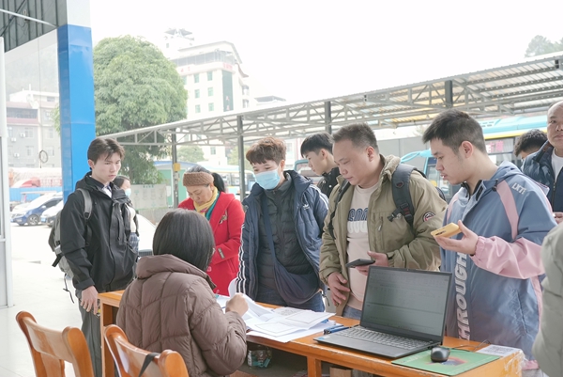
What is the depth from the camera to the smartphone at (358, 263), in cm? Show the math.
Edges: (346, 265), (375, 261)
Real size across the view ≈ 11.2 cm
Size in the image = √((375 − 346)² + (265 − 261)²) = 29 px
Focal length ≈ 610 px
Depth = focal length × real size ÷ size in the image = 610 × 11.2 ÷ 29 = 235.6 cm
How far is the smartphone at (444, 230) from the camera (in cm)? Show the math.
Edges: (434, 237), (458, 225)
Real size across the view ≈ 8.7 cm
Size in the image = √((458 − 434)² + (237 − 225)²) = 27 px
Depth = focal length × real size ÷ size in the image = 610 × 8.7 ÷ 27 = 196.6 cm
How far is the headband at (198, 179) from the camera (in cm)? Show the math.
Edges: (183, 179), (213, 178)
Real size across the view ≈ 17.4 cm
Size in the image = √((213 − 183)² + (179 − 178)²) = 30 px
Depth = focal length × real size ÷ size in the image = 610 × 17.4 ÷ 30 = 353.8 cm
